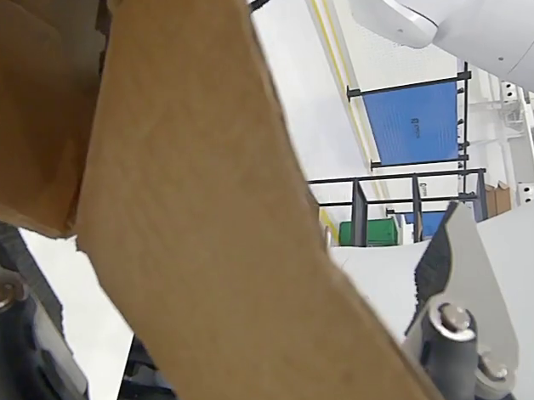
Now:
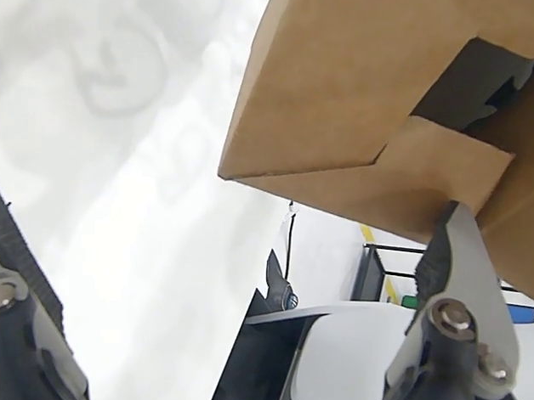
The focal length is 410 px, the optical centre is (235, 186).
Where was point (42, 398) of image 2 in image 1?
on the gripper
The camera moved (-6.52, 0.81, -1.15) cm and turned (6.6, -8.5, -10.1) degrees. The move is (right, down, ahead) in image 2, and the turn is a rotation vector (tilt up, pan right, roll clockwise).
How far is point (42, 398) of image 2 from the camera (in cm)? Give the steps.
Match in image 1: it moves with the camera, so can't triangulate
Depth by eye ≈ 6.7 cm
